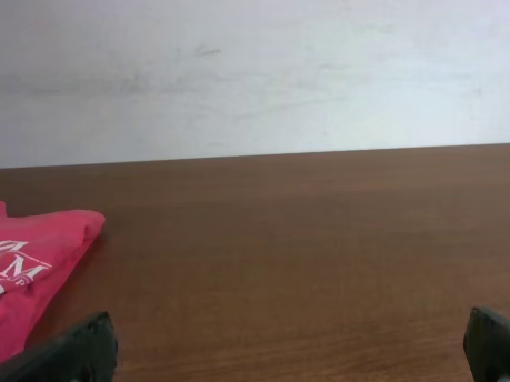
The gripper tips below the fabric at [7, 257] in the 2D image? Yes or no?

yes

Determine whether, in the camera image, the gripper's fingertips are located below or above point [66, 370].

above

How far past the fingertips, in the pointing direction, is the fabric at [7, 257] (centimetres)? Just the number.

19.3

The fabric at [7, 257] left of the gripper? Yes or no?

yes

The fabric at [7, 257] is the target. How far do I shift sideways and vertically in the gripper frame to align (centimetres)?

left 25.6, down 11.4

